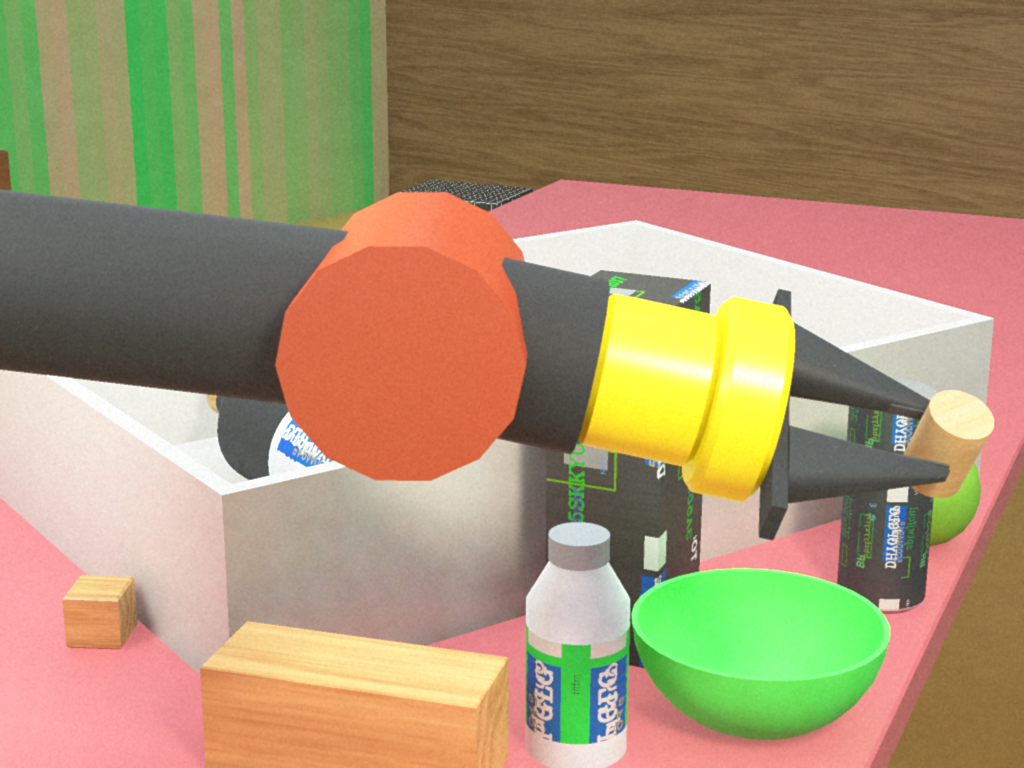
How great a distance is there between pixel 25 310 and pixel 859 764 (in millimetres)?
470

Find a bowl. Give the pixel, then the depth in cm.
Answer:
(759, 644), 93.1 cm

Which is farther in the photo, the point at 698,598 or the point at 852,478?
the point at 698,598

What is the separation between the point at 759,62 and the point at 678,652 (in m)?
3.65

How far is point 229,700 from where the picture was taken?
81.8cm

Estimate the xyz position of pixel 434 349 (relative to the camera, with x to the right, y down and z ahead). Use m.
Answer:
(-0.028, -0.012, 0.601)

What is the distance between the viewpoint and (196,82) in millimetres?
4754

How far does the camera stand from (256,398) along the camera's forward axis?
0.65 m

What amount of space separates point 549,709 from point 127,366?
30.5 cm

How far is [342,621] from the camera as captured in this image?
3.036 feet

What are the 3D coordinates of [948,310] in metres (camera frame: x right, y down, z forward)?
(0.315, -0.053, 1.211)

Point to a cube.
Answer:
(100, 612)

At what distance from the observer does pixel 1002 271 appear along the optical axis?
5.996 feet

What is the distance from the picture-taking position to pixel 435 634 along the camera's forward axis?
0.97 metres

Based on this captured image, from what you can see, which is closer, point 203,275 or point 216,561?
point 203,275

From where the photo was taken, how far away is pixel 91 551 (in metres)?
1.04

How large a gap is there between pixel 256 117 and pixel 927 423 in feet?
14.66

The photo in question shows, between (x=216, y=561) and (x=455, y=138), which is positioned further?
(x=455, y=138)

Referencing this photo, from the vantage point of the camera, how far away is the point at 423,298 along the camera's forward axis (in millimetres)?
596
